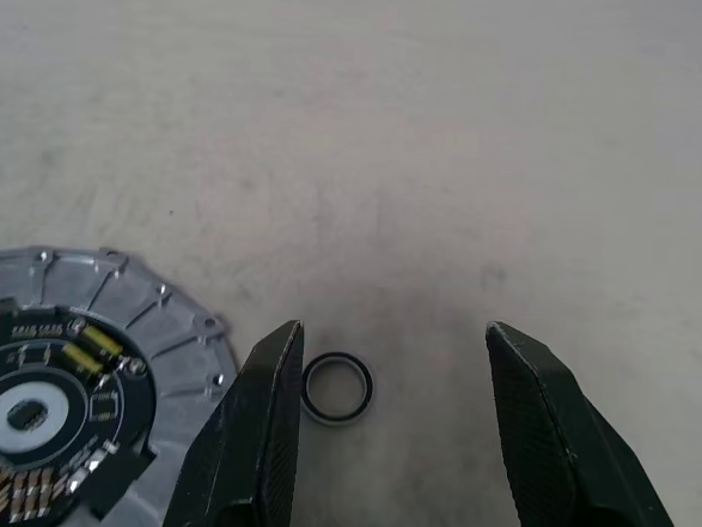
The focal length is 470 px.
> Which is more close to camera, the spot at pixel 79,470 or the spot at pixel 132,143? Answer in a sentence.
Between the spot at pixel 79,470 and the spot at pixel 132,143, the one closer to the camera is the spot at pixel 79,470.
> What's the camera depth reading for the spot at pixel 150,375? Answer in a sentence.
The z-distance from the camera to the spot at pixel 150,375 is 11.0 centimetres.
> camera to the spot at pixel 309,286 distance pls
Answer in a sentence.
Measured from the camera, the spot at pixel 309,286 is 13.6 centimetres away.
